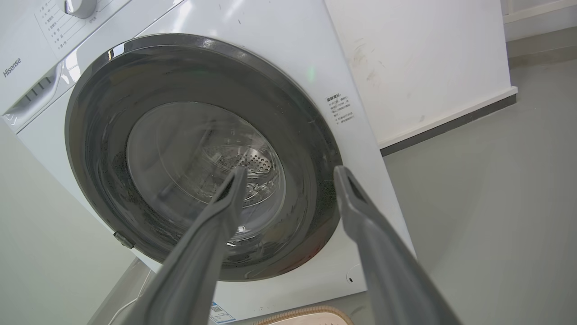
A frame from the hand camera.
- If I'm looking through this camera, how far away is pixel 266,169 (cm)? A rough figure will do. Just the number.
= 46
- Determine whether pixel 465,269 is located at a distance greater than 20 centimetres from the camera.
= yes
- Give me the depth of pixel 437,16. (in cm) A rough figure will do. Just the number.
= 73
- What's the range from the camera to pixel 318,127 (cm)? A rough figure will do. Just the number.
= 29
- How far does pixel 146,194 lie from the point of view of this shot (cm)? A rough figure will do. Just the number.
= 44
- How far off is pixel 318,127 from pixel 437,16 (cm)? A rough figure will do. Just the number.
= 78
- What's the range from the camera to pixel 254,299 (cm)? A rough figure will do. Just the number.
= 62
